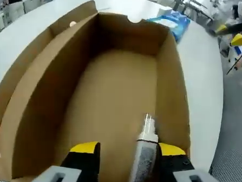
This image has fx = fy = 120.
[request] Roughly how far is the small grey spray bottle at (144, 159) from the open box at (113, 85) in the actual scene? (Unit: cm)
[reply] 13.2
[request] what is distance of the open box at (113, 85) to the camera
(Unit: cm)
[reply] 20.4
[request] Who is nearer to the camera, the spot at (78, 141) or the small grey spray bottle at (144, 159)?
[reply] small grey spray bottle at (144, 159)
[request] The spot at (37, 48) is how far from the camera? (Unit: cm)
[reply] 20.6
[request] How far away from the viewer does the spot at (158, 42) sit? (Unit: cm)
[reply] 22.3
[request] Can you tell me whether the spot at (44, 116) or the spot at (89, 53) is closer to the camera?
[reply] spot at (44, 116)
